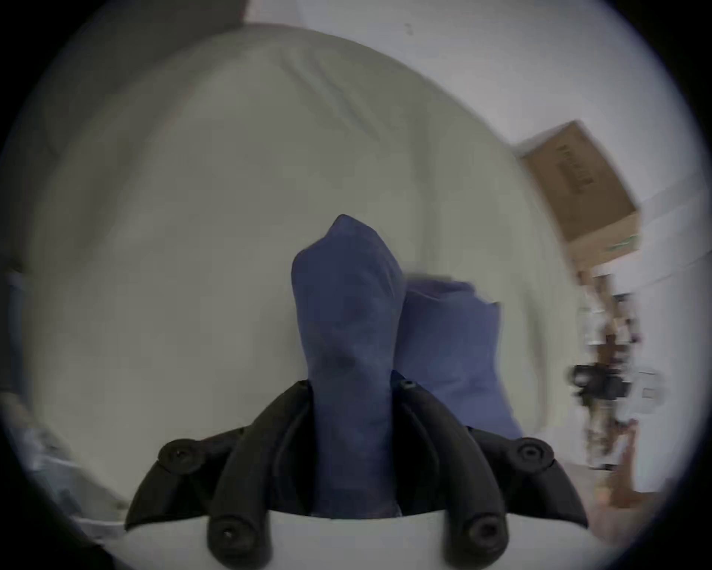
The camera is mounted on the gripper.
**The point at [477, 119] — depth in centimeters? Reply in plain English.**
That's 57.7 cm.

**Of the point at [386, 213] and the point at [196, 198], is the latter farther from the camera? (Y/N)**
N

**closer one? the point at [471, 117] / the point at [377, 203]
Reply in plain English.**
Should be the point at [377, 203].

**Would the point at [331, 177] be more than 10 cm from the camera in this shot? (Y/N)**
Y

